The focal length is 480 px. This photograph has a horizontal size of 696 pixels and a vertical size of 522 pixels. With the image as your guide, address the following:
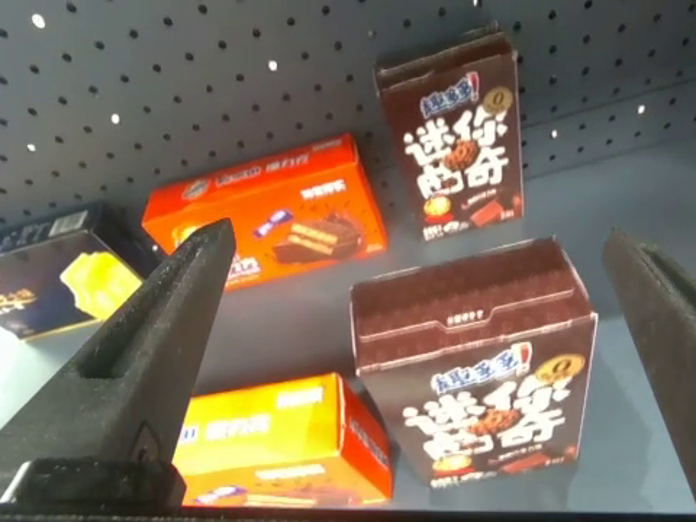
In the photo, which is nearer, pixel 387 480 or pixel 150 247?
pixel 387 480

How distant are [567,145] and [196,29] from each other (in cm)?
30.4

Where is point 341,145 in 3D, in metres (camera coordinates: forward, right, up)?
(0.371, -0.004, 0.088)

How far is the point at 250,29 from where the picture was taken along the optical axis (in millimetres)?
328

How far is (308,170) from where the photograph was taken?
0.36 metres

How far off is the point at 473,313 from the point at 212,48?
10.52 inches

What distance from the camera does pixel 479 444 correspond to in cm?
23.5

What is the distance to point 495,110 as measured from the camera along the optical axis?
12.80 inches

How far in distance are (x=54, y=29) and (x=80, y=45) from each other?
0.01 metres

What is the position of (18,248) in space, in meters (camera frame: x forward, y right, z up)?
(0.403, -0.264, 0.010)

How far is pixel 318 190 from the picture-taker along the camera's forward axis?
370mm

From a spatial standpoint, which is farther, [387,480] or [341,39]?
[341,39]

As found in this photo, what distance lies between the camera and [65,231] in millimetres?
396

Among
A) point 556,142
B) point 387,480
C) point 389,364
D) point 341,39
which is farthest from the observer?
point 556,142

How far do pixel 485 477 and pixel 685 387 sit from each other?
0.22 m

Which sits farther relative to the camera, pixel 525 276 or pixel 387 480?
pixel 387 480

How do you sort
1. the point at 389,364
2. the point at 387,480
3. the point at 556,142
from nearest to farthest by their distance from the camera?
the point at 389,364 < the point at 387,480 < the point at 556,142

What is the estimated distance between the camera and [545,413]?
216 mm

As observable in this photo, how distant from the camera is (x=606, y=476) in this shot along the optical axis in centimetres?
25.8

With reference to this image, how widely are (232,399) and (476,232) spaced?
250mm

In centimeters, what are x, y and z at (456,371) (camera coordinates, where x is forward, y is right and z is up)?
(18.1, 4.2, -4.3)

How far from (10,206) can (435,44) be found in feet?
1.21

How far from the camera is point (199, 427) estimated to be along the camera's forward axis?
0.24m
